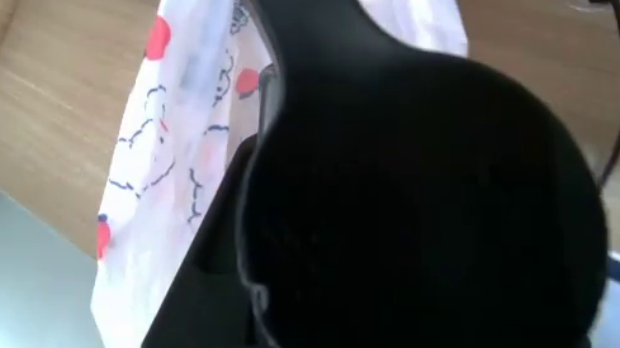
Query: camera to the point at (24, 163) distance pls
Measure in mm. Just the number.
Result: 466
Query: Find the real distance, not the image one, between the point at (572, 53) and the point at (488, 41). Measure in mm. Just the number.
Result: 56
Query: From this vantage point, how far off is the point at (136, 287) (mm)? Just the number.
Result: 282
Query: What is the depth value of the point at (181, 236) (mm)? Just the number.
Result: 322
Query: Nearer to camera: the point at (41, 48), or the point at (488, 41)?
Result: point at (488, 41)
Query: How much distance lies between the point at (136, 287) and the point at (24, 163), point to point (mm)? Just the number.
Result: 294
